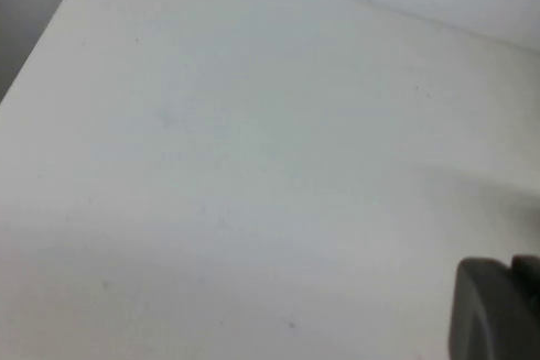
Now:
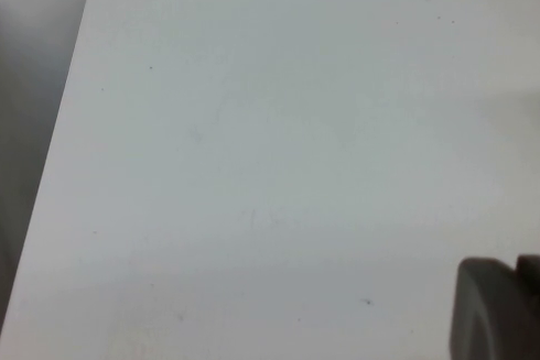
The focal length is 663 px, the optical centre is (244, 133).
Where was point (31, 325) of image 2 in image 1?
out of view
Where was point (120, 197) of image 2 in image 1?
[75, 151]
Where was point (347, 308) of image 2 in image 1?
[268, 325]
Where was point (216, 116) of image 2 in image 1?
[189, 105]
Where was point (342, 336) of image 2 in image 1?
[256, 349]
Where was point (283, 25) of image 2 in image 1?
[273, 45]
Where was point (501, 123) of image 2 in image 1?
[448, 200]
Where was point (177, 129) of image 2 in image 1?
[148, 105]
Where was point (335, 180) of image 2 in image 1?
[286, 201]
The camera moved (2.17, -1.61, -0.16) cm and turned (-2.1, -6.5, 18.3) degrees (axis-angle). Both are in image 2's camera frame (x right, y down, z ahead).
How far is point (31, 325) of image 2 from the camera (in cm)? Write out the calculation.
Same point in image 1: out of view, so can't triangulate
Depth ≈ 28.2 cm
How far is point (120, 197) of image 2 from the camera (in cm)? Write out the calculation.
Same point in image 1: (75, 151)
Lens distortion: small
With the camera's turn undone = (75, 151) rotated by (2.1, 6.5, -18.3) degrees = (162, 166)
Shift in x = 162 − 120 = 42 px
Pixels from centre = 162 − 244 = -82 px
Depth = (focal length × move right − pixels from centre × move ahead) / shift = (663 × 2.17 − (-82) × (-0.16)) / 42 = (1438.71 − 13.12) / 42 = 1425.59 / 42 = 33.9 cm
